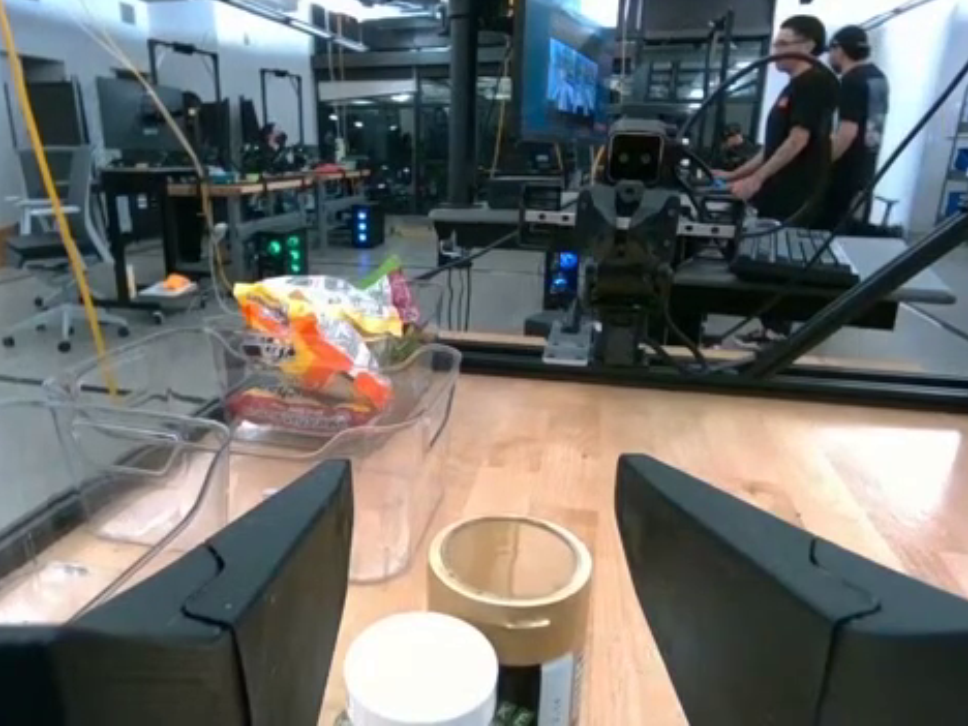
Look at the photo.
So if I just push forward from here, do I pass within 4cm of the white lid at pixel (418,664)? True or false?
False
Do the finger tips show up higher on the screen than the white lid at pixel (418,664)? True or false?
True.
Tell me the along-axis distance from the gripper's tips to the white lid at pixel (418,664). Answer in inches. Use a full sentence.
Along the gripper's pointing direction, the white lid at pixel (418,664) lies ahead of the fingertips by 2in.
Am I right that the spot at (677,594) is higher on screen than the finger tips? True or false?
False.
